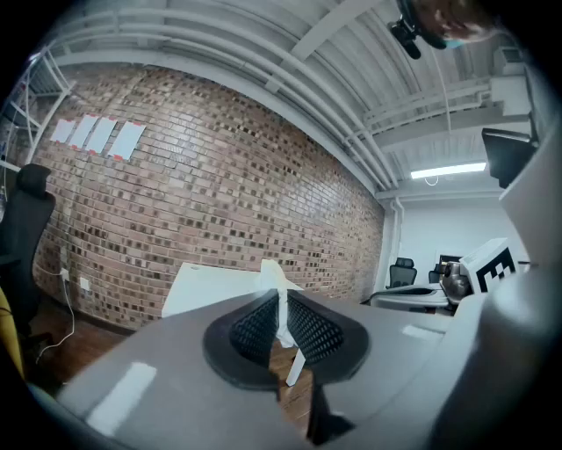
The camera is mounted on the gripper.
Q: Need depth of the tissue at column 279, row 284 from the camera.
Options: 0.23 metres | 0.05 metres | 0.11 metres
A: 0.11 metres
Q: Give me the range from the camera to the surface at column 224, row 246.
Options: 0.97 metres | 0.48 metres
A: 0.97 metres
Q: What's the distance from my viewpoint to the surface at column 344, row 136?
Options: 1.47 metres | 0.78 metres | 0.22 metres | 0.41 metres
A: 1.47 metres
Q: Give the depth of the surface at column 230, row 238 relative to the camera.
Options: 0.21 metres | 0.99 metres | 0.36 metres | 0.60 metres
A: 0.99 metres
